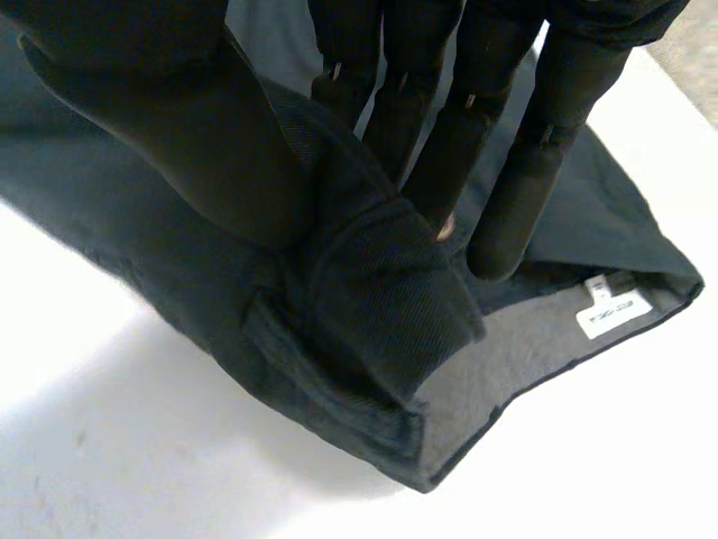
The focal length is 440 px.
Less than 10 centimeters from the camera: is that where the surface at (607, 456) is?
No.
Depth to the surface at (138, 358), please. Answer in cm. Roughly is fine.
Approximately 18 centimeters.
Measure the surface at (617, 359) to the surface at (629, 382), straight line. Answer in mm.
Roughly 15 millimeters.
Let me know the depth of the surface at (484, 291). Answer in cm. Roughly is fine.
25 centimeters from the camera.
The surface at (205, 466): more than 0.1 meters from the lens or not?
Yes.
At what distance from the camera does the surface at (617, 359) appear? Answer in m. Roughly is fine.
Around 0.26 meters.
